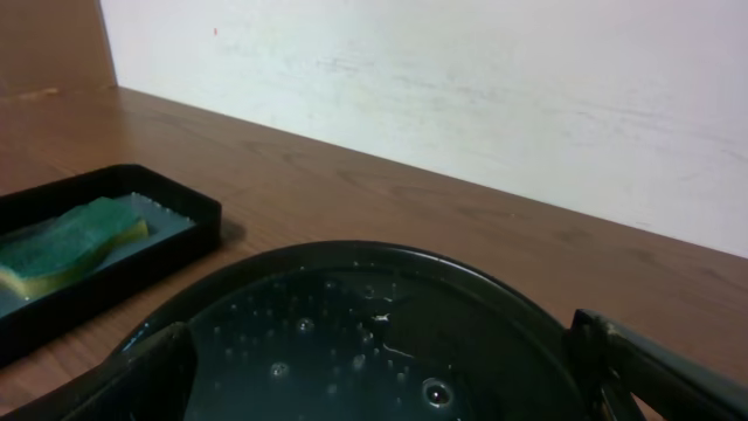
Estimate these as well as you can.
- Question for the scene: gripper goes 62 mm ahead in its facing direction — is the black tray seen at <55, 311> still beyond it?
1. No
2. Yes
- 2
- What side-to-side motion aligns the claw with the black tray seen at <55, 311>?
1. right 231 mm
2. left 231 mm
- 2
